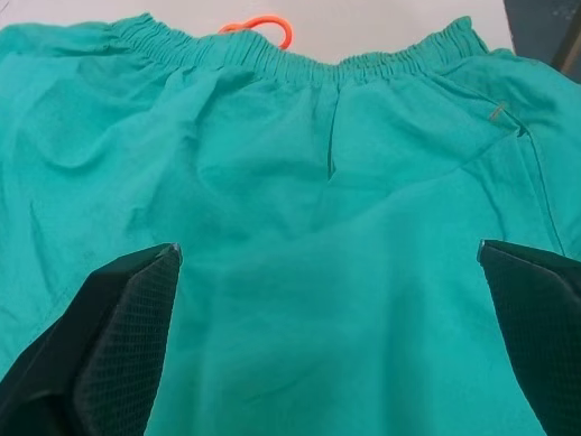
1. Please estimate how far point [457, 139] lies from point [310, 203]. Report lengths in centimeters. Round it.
around 8 cm
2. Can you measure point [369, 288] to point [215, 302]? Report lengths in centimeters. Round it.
around 6 cm
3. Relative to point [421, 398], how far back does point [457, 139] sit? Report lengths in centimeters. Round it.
around 6 cm
